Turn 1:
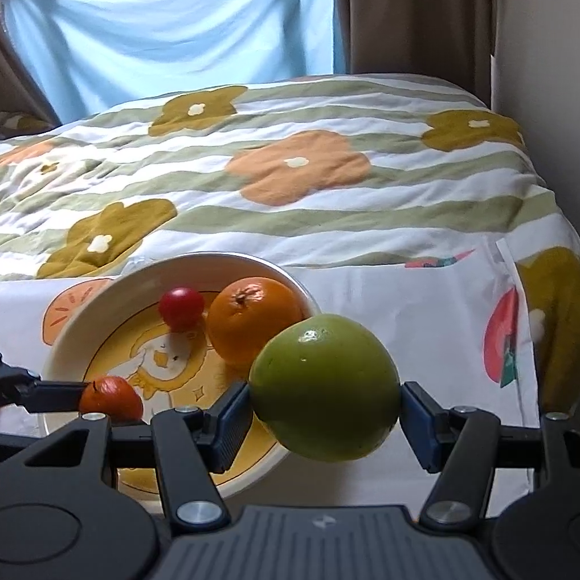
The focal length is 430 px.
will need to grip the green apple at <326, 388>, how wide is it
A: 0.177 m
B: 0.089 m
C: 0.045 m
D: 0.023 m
C
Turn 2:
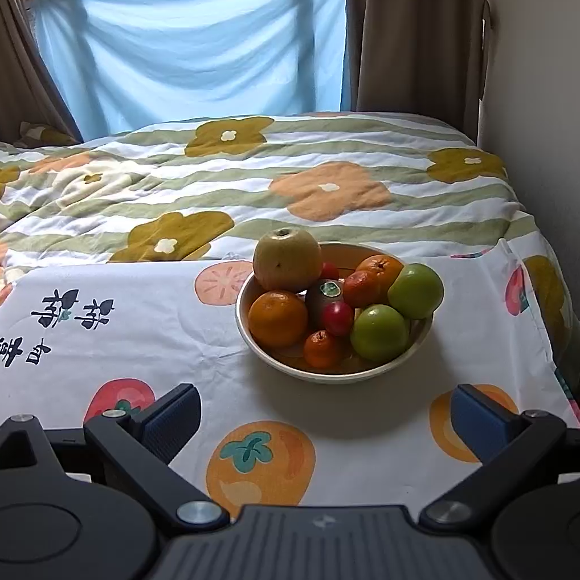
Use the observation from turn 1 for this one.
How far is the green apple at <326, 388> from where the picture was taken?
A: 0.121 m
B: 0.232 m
A
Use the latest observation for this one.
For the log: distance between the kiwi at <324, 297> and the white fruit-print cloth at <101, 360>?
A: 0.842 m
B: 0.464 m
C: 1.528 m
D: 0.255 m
D
